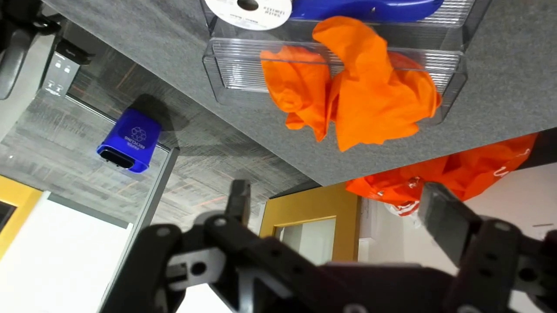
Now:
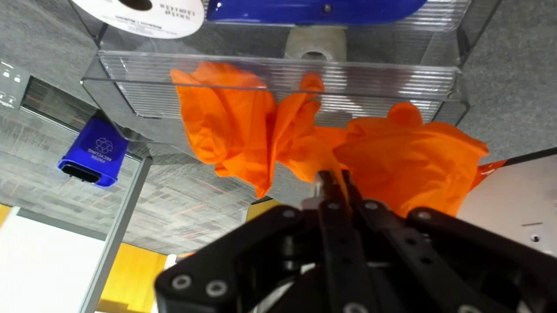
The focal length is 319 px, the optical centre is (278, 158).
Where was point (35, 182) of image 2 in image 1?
[67, 168]
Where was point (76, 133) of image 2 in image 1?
[113, 122]
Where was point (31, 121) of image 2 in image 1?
[72, 109]
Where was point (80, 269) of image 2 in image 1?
[102, 254]
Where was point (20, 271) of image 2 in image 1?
[47, 252]
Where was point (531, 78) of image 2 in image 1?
[518, 71]
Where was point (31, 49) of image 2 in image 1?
[140, 38]
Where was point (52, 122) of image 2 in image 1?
[91, 111]
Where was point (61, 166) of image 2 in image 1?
[99, 151]
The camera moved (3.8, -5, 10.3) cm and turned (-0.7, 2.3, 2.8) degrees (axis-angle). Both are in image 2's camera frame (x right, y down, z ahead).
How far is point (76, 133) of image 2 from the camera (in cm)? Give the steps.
Match in image 1: (113, 122)
Lens distortion: small
Without the rotation = (113, 122) rotated by (0.7, -2.3, -2.8) degrees = (94, 126)
Shift in x = 94 - 76 = 18 px
Pixels from centre = 94 - 278 = -184 px
Depth = (focal length × move right - pixels from centre × move ahead) / shift = (319 × 3.8 - (-184) × 10.3) / 18 = (1212.2 - (-1895.2)) / 18 = 3107.4 / 18 = 172.6 cm
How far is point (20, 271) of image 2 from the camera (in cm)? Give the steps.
Match in image 1: (47, 252)
Lens distortion: small
Without the rotation = (47, 252) rotated by (0.7, -2.3, -2.8) degrees = (33, 262)
Shift in x = 33 - 20 = 13 px
Pixels from centre = 33 - 278 = -245 px
Depth = (focal length × move right - pixels from centre × move ahead) / shift = (319 × 3.8 - (-245) × 10.3) / 13 = (1212.2 - (-2523.5)) / 13 = 3735.7 / 13 = 287.4 cm
